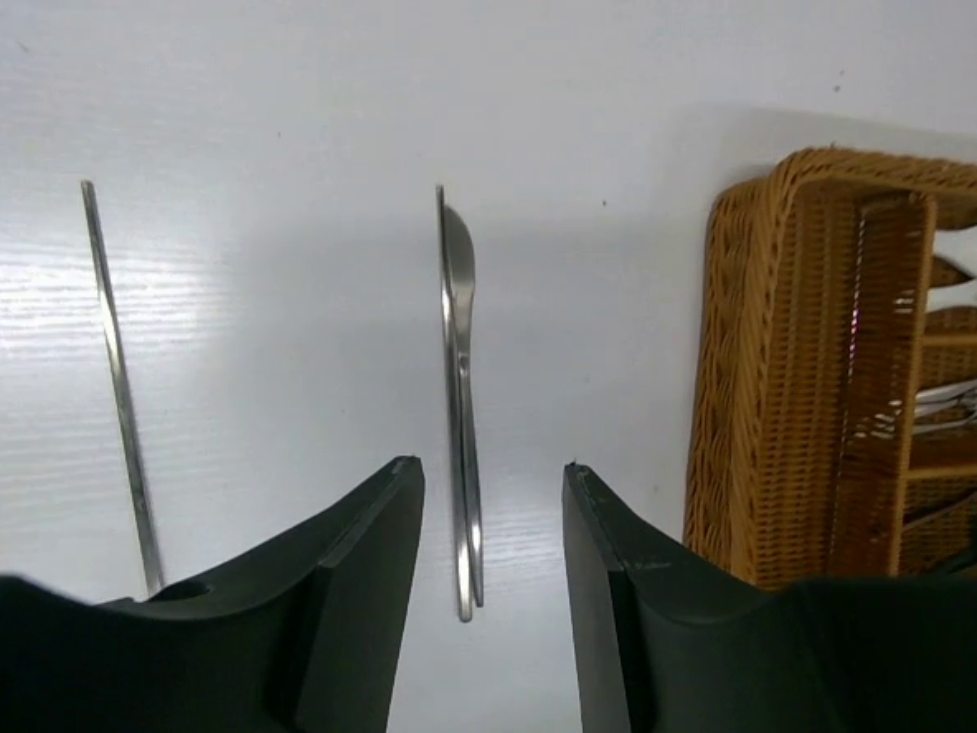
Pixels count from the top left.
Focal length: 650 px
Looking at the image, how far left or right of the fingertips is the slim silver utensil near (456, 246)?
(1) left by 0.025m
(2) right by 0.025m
1
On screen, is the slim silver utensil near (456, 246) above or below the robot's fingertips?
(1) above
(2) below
1
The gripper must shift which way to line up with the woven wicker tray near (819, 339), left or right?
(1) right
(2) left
1
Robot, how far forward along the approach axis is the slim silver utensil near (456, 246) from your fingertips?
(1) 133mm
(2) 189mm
2
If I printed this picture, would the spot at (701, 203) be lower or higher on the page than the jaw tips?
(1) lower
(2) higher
2
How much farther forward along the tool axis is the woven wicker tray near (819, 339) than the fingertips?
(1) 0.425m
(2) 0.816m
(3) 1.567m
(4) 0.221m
4
